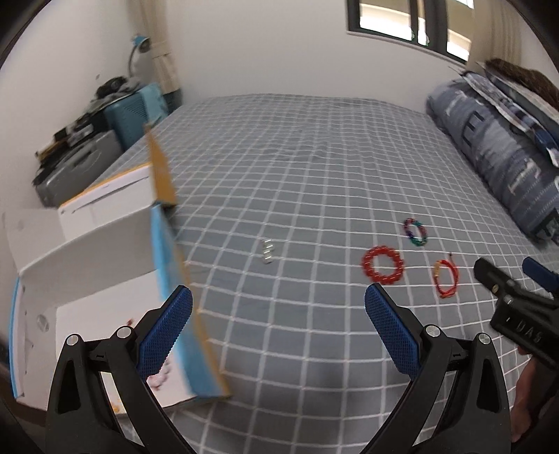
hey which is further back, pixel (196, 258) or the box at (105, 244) pixel (196, 258)
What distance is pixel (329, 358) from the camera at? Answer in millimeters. 217
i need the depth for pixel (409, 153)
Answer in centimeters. 61.3
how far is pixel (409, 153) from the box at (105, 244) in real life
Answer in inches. 33.4
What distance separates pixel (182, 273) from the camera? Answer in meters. 0.270
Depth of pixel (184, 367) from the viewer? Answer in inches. 4.7
